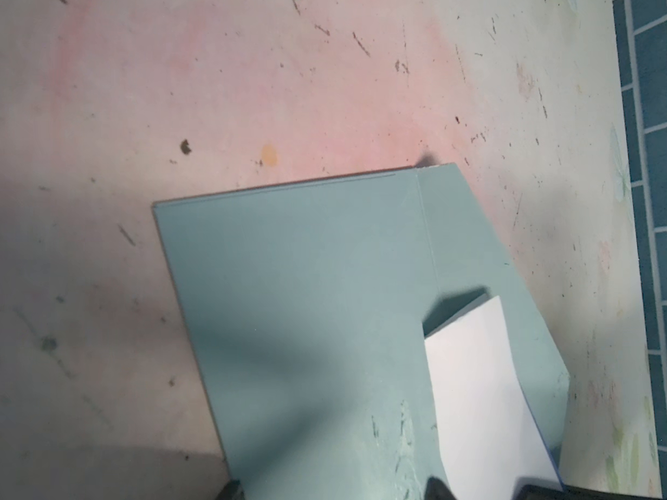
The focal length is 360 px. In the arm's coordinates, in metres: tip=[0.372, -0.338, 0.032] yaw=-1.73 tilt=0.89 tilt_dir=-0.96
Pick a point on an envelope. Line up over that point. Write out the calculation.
Envelope: pixel (303, 279)
Going straight down, the gripper lands at: (285, 475)
Offset right in the picture ≈ 0.006 m
Offset up in the picture ≈ 0.056 m
Picture right, in the arm's axes = (cos(yaw), sin(yaw)) = (cos(-1.73), sin(-1.73)) = (-0.159, -0.987)
Picture up, in the arm's axes = (-sin(yaw), cos(yaw)) = (0.987, -0.159)
Move = offset right × picture right + offset up × picture up = 0.006 × (-0.159, -0.987) + 0.056 × (0.987, -0.159) = (0.054, -0.015) m
Goal = tip + move = (0.372, -0.338) + (0.054, -0.015) = (0.426, -0.353) m
Distance to move = √(0.054² + (-0.015)²) = 0.056 m
Lined up to begin with (within 0.02 m)? 0.056 ≥ 0.02, so no
